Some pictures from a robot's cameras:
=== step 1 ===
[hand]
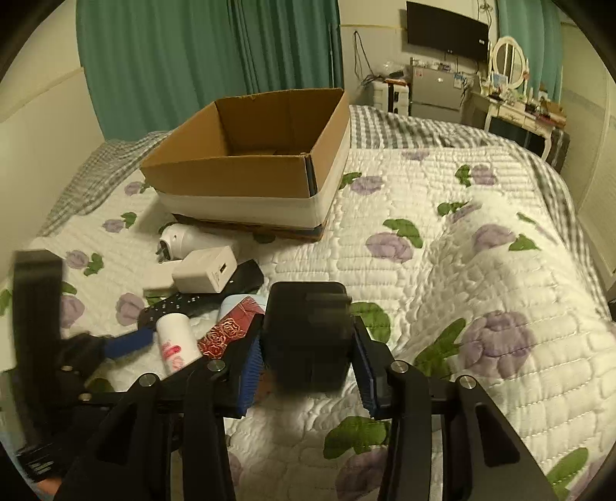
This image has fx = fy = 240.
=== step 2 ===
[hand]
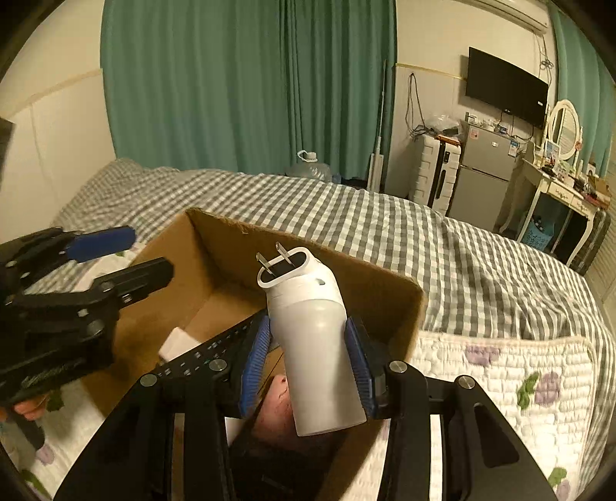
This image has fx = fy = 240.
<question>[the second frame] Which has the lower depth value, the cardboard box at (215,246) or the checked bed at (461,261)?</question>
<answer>cardboard box</answer>
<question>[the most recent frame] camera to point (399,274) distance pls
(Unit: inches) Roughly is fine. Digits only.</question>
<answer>5</answer>
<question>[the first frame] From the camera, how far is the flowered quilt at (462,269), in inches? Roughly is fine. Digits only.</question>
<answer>6</answer>
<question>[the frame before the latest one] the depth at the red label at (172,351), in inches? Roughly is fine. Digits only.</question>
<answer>6</answer>
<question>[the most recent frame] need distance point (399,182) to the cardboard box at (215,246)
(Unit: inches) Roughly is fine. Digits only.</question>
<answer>74</answer>
